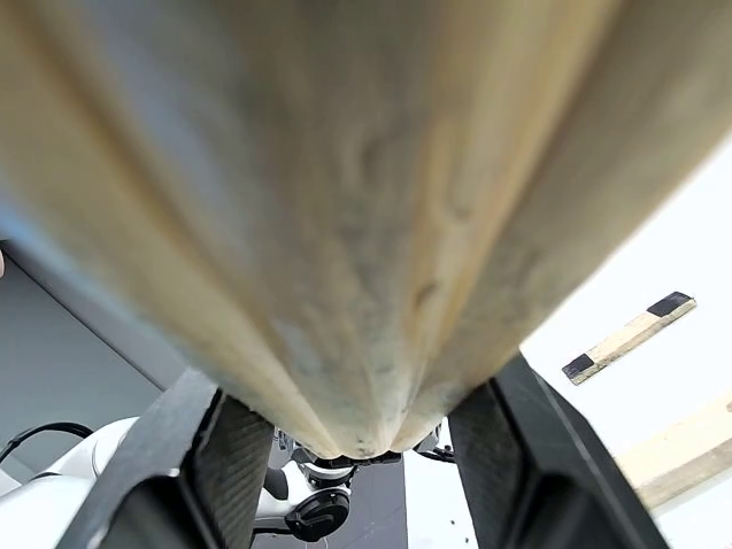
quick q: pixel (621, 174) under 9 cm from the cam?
Yep.
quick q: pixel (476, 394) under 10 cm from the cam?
Yep.
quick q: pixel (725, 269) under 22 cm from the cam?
Nope.
